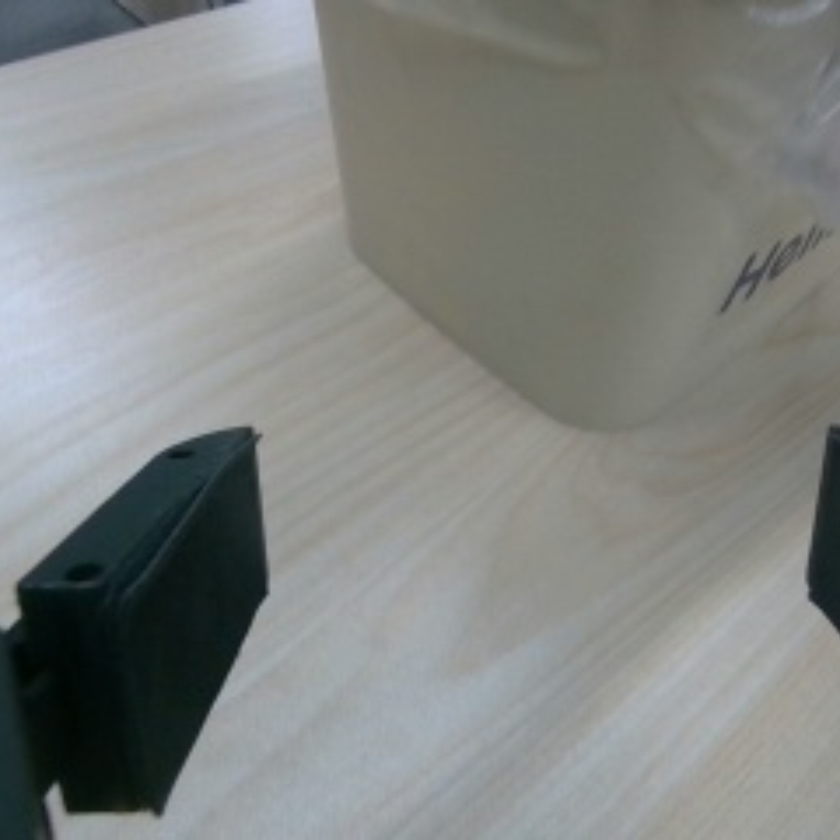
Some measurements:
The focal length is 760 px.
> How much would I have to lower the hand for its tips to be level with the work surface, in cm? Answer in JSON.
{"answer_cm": 9.0}
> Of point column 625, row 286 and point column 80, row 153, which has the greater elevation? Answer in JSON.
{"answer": "point column 625, row 286"}
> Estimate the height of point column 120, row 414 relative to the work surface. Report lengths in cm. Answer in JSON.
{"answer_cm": 0.0}
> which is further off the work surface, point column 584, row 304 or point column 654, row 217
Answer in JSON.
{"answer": "point column 654, row 217"}
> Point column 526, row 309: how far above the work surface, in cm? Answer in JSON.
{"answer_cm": 3.5}
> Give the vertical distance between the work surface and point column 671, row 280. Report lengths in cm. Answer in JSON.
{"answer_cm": 6.2}
